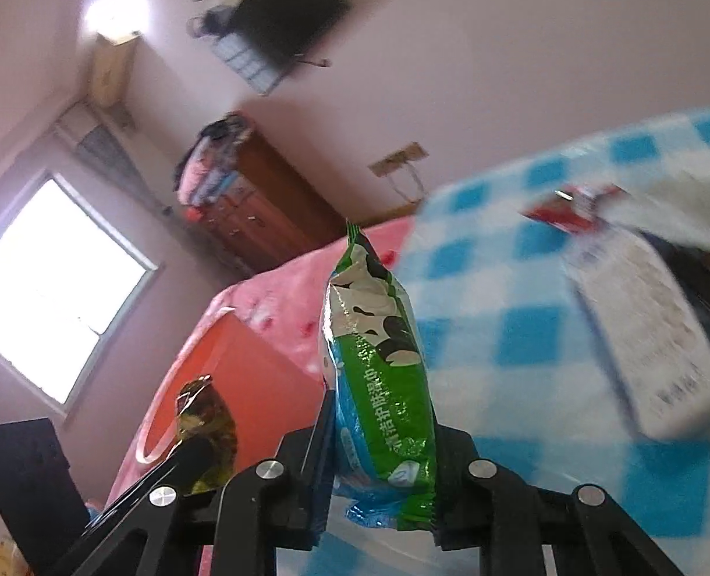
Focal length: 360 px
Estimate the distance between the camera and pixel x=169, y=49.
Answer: By my estimate, pixel x=169, y=49 is 1.65 m from the camera.
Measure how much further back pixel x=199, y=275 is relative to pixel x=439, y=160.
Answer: Relative to pixel x=439, y=160, pixel x=199, y=275 is further back by 1.14 m.
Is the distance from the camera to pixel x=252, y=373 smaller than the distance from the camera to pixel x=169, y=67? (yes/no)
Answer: Yes
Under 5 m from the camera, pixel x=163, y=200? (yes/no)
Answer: Yes
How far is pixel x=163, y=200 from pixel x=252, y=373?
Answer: Straight-line distance, pixel x=163, y=200 to pixel x=252, y=373: 2.82 m.
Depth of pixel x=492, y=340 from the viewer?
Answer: Looking through the camera, pixel x=492, y=340 is about 0.28 m away.
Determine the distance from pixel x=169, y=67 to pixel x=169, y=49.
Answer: Straight-line distance, pixel x=169, y=67 to pixel x=169, y=49: 0.15 m.
